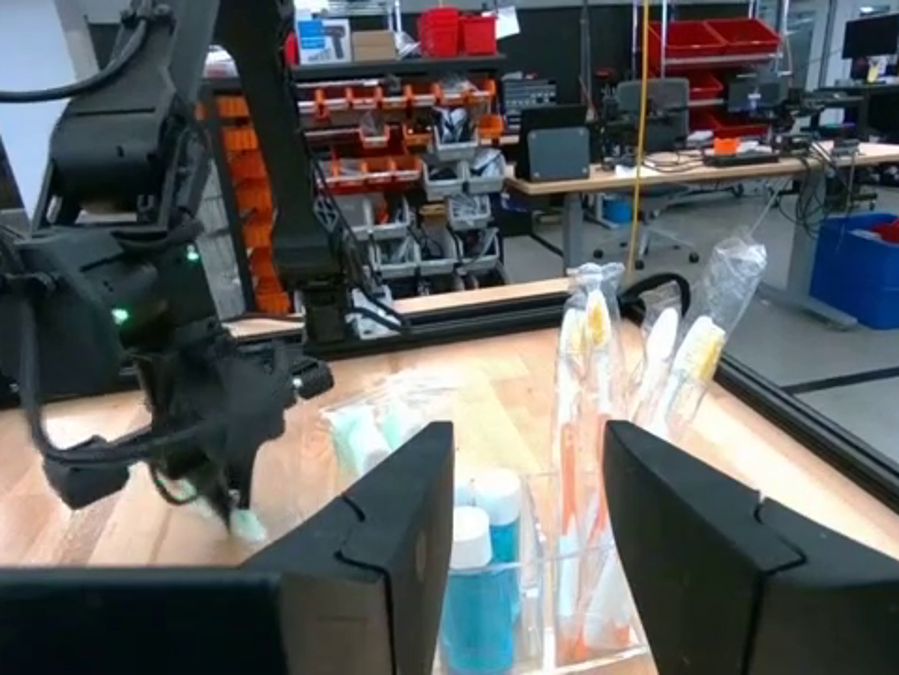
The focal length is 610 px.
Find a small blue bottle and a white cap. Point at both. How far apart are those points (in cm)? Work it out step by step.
Small blue bottle: at (476, 610), depth ~ 28.9 cm
White cap: at (472, 527), depth ~ 27.9 cm
Offset across the image ~ 4.3 cm
Depth offset = 28.9 - 27.9 = 1.0 cm
Total distance = sqrt(offset across the image**2 + depth offset**2) = sqrt(4.3**2 + 1.0**2) = 4.4 cm
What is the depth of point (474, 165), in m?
2.317
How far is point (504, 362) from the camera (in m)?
0.660
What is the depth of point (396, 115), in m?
2.258
